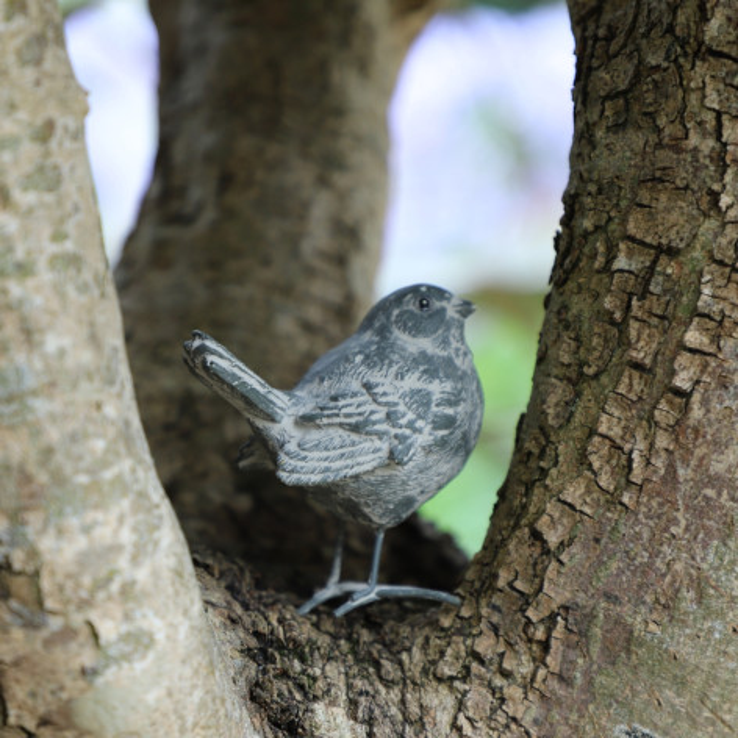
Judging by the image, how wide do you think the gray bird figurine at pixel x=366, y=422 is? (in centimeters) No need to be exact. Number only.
11
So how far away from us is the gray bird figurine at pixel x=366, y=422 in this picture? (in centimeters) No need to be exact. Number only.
46
